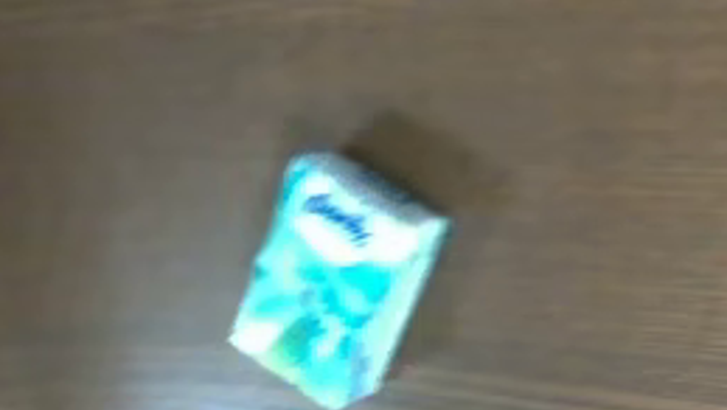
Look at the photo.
Find the distance between the surface at (632,161) and the camera. Round it. Reply in plain English.
=> The distance between the camera and the surface at (632,161) comes out to 28 cm.
Find the distance between the surface at (37,136) and the camera. Round it. Reply in plain English.
=> The distance between the camera and the surface at (37,136) comes out to 42 cm.
Find the distance between the surface at (411,383) and the camera. Round it. Reply in plain English.
=> The distance between the camera and the surface at (411,383) comes out to 34 cm.
Find the distance between the surface at (310,71) and the camera. Round it. Reply in plain English.
=> The distance between the camera and the surface at (310,71) comes out to 34 cm.
Find the distance between the surface at (310,332) and the camera. Round it. Reply in plain English.
=> The distance between the camera and the surface at (310,332) comes out to 32 cm.
Find the distance between the surface at (675,116) and the camera. Round it. Reply in plain English.
=> The distance between the camera and the surface at (675,116) comes out to 27 cm.
Need depth of the surface at (689,296) from the camera. Round it. Reply in plain English.
=> The surface at (689,296) appears at a camera distance of 28 cm.
